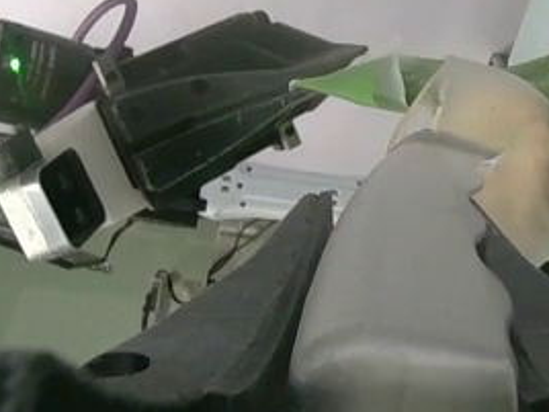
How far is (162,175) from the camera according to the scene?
1.330 feet

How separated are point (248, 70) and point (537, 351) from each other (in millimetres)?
349

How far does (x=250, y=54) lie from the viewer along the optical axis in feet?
1.356

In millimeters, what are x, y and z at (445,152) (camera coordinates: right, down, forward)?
(34, -10, 155)

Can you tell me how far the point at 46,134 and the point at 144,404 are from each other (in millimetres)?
366

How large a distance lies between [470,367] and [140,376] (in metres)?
0.031

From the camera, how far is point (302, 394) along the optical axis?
0.085m

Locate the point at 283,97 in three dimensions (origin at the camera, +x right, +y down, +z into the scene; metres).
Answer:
(0.005, -0.053, 0.393)

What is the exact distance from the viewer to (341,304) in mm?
92

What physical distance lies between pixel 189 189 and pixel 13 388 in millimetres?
385

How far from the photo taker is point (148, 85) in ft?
1.323

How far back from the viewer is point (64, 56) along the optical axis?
0.456 meters

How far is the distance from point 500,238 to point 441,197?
0.061 feet

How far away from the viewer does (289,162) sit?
3.832ft

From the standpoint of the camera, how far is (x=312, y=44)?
40.3 centimetres

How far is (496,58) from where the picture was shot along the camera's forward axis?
102.8 centimetres

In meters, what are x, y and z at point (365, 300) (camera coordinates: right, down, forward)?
(0.010, 0.010, 0.092)
